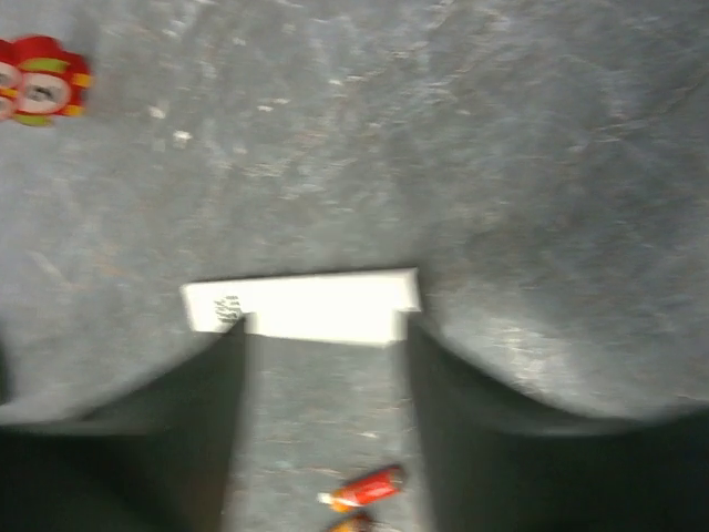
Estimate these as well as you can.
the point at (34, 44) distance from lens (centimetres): 26
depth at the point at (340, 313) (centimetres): 21
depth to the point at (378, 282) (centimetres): 19
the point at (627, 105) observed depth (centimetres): 14
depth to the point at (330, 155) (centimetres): 20
